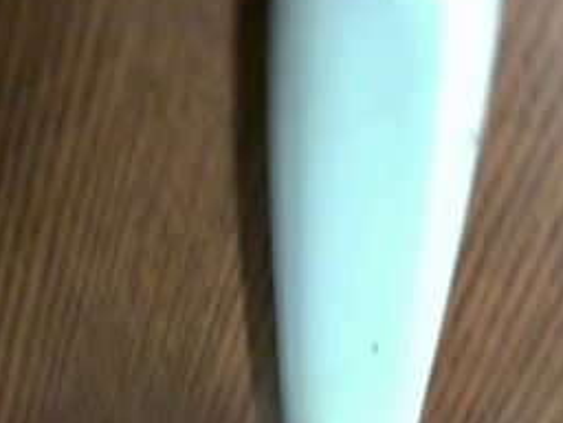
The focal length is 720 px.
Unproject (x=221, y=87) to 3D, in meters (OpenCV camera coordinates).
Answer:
(-0.006, -0.013, 0.079)

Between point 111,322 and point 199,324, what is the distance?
0.011 meters

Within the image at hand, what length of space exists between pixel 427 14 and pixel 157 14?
1.11 inches

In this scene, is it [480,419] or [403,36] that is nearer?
[403,36]

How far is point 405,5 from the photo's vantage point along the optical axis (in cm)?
6.7

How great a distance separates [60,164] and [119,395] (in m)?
0.030

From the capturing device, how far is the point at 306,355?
82mm

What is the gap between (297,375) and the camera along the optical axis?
0.083m

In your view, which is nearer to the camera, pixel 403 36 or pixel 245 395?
pixel 403 36

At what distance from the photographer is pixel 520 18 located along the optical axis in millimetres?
75

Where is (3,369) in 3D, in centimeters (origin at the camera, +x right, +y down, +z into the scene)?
(-3.5, 2.0, 9.1)

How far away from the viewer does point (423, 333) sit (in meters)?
0.079

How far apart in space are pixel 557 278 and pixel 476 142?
22 millimetres

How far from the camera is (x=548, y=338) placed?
0.279 ft

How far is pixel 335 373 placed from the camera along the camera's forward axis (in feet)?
0.267

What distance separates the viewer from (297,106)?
0.073 m

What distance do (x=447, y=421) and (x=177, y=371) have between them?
0.035 metres

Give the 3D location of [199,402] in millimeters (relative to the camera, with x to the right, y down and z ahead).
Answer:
(-10, 24, 91)

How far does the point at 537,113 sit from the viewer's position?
0.254 feet
